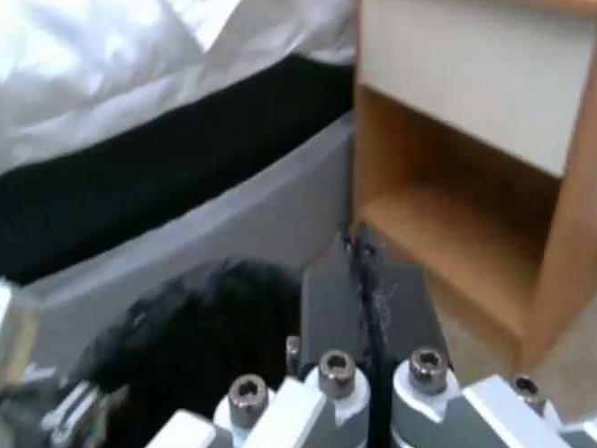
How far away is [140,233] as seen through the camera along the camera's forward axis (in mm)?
666

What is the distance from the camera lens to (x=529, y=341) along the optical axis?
0.653m

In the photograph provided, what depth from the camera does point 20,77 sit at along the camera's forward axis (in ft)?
1.643

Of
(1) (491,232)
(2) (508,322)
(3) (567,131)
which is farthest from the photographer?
(1) (491,232)

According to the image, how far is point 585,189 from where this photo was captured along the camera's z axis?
589 millimetres

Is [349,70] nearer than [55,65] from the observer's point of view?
No

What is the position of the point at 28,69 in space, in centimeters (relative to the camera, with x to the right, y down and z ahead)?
(-30.1, -12.8, 50.4)

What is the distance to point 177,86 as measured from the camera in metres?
0.617

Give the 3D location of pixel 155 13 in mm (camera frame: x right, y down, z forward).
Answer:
(-177, -196, 562)

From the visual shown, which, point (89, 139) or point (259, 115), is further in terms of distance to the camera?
point (259, 115)

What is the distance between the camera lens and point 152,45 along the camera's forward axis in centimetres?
57.3

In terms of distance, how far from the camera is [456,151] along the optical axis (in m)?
1.012

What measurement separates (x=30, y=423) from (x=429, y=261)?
2.207 feet

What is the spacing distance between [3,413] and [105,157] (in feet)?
1.331

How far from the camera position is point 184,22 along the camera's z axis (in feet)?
1.841

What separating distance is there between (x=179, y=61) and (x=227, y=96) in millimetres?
106

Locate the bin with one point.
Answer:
[187, 339]

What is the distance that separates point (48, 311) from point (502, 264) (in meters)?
0.723
